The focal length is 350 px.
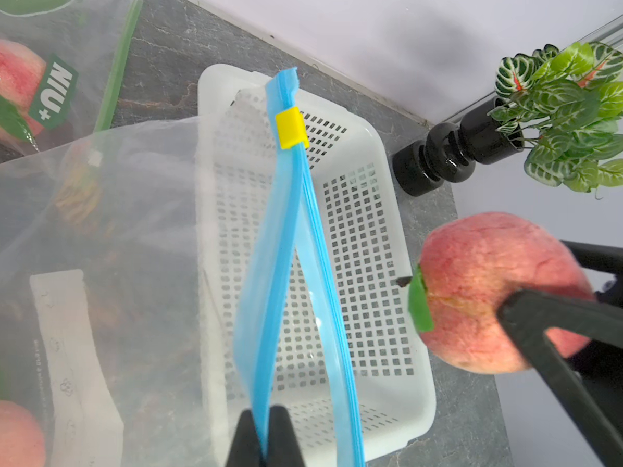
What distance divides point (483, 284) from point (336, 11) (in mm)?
569

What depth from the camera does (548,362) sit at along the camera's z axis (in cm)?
12.9

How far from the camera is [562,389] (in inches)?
5.06

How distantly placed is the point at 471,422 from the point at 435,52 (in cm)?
60.6

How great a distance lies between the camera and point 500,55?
732 millimetres

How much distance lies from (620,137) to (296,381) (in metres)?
0.499

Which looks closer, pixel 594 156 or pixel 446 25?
pixel 594 156

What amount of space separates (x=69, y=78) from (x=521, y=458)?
0.866m

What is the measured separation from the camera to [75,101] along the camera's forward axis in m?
0.296

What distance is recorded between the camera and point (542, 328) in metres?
0.127

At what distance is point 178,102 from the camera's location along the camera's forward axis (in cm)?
41.3

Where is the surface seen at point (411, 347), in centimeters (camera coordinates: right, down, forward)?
(10.6, 11.9, 41.9)

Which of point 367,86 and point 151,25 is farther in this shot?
point 367,86

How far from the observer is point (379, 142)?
1.570 ft

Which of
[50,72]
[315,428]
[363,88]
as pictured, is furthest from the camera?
[363,88]

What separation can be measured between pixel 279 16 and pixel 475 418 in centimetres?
69.7

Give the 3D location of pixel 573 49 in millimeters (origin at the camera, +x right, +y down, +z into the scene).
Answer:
(297, -201, 462)

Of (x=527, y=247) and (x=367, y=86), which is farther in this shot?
(x=367, y=86)

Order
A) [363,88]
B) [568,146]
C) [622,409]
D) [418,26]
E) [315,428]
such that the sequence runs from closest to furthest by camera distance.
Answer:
[622,409], [315,428], [568,146], [418,26], [363,88]

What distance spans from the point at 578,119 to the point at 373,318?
35.1 cm

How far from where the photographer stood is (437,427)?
56.4cm

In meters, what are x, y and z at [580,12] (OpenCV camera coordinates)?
(0.442, -0.351, 0.671)

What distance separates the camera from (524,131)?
553 mm
